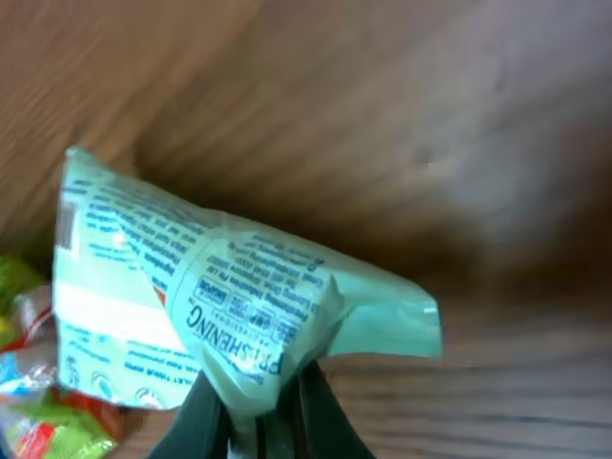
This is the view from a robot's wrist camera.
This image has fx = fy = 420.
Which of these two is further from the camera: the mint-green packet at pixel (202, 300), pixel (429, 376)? pixel (429, 376)
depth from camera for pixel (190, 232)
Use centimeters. Maybe 8.9 cm.
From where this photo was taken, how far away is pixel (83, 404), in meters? 0.171 m, roughly.
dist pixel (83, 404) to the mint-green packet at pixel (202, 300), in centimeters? Just about 13.7 cm.
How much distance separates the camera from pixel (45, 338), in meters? Close to 0.178 m.
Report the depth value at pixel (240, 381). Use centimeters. About 7.1 cm.
